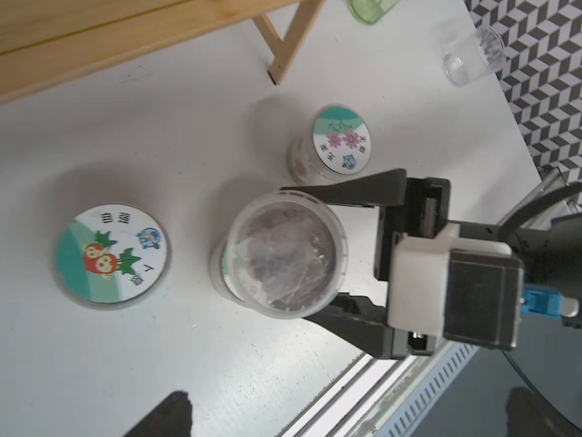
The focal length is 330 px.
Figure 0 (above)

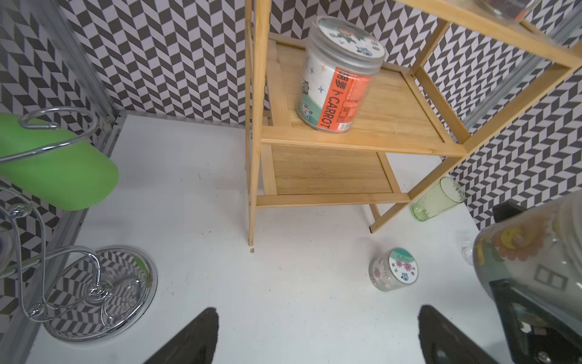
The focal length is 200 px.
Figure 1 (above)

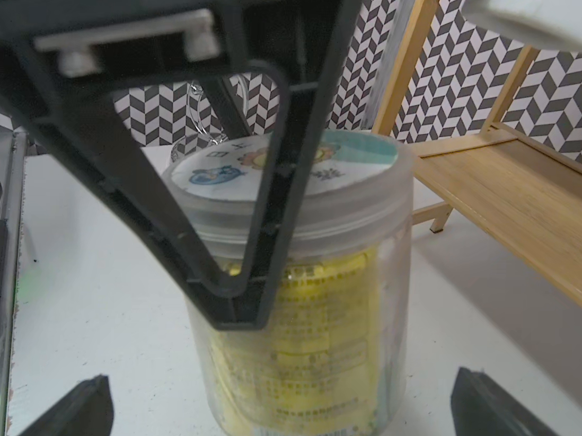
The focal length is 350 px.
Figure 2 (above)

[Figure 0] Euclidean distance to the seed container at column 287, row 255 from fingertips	4 inches
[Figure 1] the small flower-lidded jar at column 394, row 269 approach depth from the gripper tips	11 inches
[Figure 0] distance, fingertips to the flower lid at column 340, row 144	12 inches
